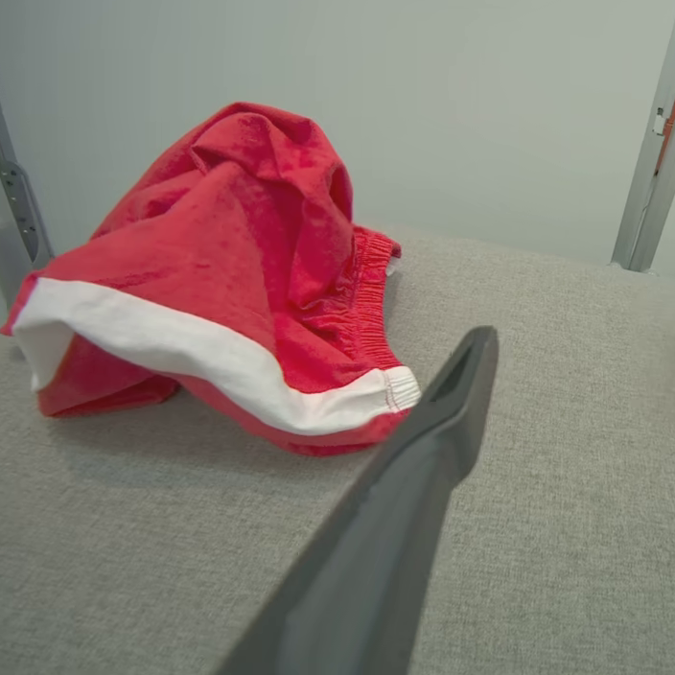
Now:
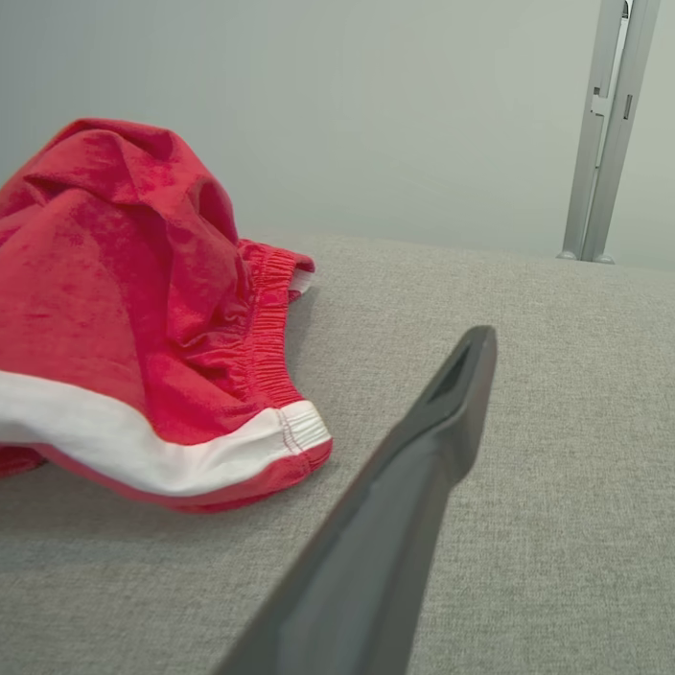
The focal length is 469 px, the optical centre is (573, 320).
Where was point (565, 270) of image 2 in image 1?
[621, 278]
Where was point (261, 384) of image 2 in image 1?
[365, 348]
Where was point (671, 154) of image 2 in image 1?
out of view
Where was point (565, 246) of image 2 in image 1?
[614, 257]
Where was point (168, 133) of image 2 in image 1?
[308, 122]
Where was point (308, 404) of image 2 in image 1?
[406, 369]
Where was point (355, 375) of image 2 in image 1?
[436, 352]
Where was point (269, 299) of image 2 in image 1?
[370, 276]
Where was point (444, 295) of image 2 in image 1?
[512, 290]
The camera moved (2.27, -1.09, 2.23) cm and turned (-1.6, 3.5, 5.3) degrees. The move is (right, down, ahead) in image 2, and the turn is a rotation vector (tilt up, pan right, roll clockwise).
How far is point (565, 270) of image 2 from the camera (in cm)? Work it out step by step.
In image 1: (621, 278)
Lens distortion: small
Without the rotation = (621, 278) rotated by (1.6, -3.5, -5.3) degrees = (588, 262)
Disparity in x = 588 - 565 = 23 px
Pixels from centre = 588 - 573 = 15 px
Depth = (focal length * move right - pixels from centre * move ahead) / disparity = (469 * 2.27 - 15 * 2.23) / 23 = (1064.63 - 33.45) / 23 = 1031.18 / 23 = 44.8 cm
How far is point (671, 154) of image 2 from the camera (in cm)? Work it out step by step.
In image 1: out of view, so can't triangulate
Depth: about 75.0 cm
